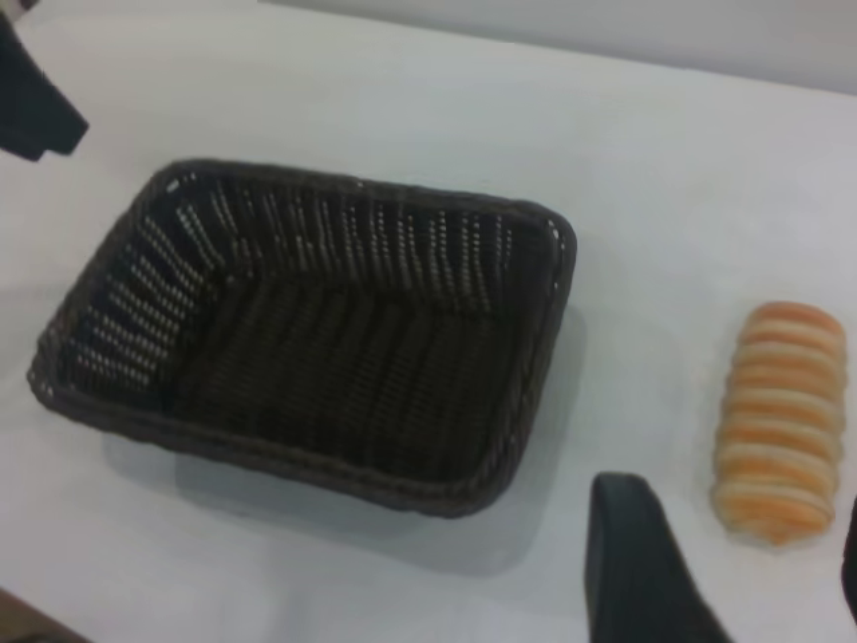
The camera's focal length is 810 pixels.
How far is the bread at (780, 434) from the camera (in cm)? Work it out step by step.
Actual size ≈ 13.7 cm
Edges: (767, 542), (797, 304)
Size in pixels = √((797 - 767)² + (542 - 304)²) = 240 px
Distance = focal length × actual size / size in pixels = 810 × 13.7 / 240 = 46.2 cm
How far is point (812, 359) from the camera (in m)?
0.45
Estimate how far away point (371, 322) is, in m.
0.56
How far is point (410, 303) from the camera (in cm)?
56.7
